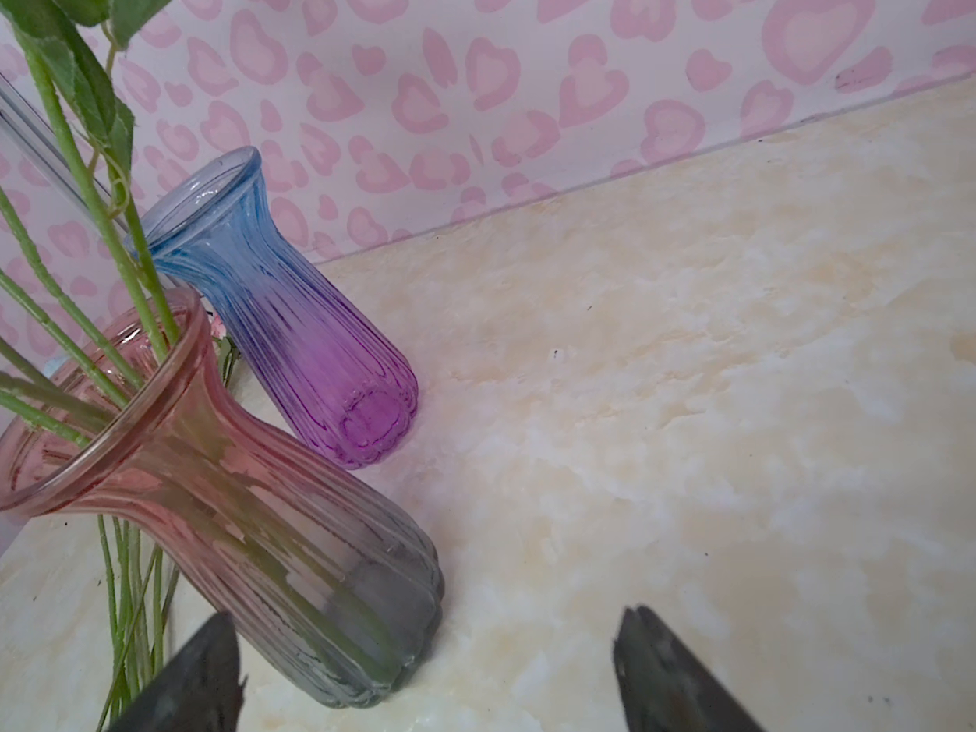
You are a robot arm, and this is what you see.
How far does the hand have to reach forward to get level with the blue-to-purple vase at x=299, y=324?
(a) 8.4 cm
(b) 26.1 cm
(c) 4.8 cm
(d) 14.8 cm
(b)
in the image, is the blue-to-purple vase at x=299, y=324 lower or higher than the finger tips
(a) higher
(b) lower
(a)
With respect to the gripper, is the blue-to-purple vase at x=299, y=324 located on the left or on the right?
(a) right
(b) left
(b)
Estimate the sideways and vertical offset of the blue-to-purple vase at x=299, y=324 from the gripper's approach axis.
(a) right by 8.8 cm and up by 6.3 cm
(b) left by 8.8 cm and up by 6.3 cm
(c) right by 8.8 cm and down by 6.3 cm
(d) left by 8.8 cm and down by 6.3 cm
(d)
